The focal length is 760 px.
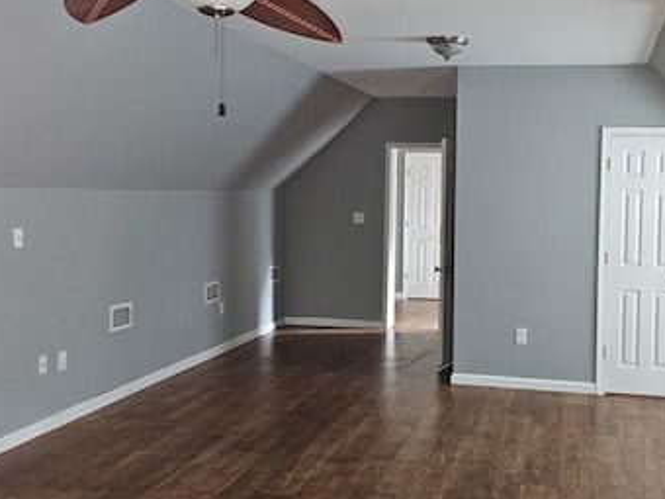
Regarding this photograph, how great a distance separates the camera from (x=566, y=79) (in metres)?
5.56

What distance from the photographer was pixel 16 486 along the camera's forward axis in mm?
4114

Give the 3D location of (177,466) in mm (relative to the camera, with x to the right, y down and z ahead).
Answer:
(-829, 1176, 4351)

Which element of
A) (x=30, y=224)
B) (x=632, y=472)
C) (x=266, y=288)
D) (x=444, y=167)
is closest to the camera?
(x=632, y=472)

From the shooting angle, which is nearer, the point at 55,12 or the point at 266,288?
the point at 55,12

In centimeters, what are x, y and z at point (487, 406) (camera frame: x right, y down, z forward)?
(111, 111, 538)

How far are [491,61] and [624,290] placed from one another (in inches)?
78.7

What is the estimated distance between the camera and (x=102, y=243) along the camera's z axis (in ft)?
18.0

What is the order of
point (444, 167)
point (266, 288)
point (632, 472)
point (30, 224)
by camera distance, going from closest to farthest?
point (632, 472)
point (30, 224)
point (444, 167)
point (266, 288)

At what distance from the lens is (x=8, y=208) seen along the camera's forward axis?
15.1ft

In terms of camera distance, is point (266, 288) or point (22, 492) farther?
point (266, 288)

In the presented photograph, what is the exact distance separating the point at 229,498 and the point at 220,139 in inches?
119

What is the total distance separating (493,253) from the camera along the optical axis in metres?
5.84

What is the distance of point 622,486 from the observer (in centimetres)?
389

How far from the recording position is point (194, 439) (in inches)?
189

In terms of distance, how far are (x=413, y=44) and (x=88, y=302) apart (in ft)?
9.12

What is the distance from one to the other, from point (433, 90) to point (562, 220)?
2.25 meters

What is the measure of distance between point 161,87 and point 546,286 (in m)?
3.13

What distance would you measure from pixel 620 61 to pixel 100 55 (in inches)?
139

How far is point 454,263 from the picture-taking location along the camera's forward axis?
6024mm

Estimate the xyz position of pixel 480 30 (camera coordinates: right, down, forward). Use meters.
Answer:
(0.88, -1.31, 4.42)

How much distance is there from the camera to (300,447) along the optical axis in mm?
4608
